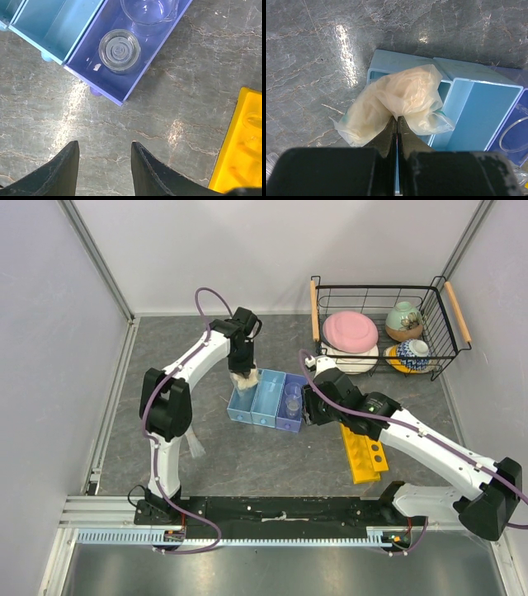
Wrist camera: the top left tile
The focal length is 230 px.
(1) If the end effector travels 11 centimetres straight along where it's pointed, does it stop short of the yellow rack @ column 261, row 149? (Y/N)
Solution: N
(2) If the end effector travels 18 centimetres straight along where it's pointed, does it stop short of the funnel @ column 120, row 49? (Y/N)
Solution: N
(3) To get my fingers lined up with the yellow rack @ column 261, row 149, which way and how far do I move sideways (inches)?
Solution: right: 7.3 inches
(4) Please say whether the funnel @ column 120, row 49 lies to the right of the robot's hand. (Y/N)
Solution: Y
